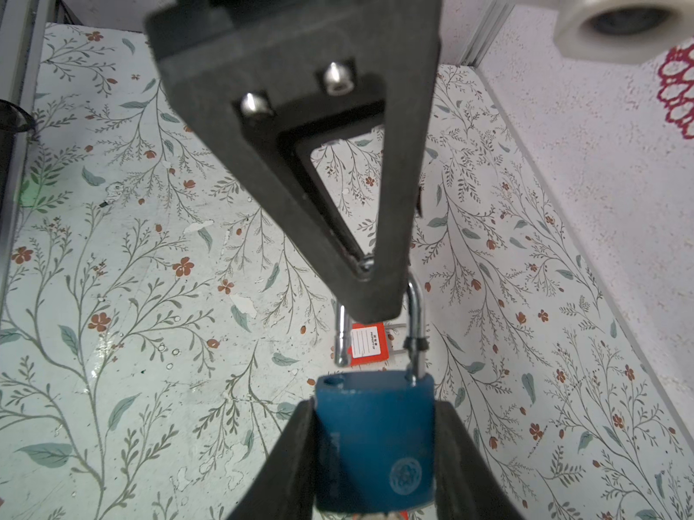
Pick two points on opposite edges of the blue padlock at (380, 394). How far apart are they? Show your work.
Actual size ≈ 3.5 cm
Endpoints: (315, 394), (433, 394)
Size in pixels = 433 - 315 = 118 px
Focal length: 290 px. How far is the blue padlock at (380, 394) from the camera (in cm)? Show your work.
Depth = focal length * actual size / size in pixels = 290 * 3.5 / 118 = 8.6 cm
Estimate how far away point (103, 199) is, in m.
0.30
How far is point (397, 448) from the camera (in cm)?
7.2
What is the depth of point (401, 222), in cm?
7.4
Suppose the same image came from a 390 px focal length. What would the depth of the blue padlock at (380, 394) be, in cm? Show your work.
Depth = focal length * actual size / size in pixels = 390 * 3.5 / 118 = 11.6 cm
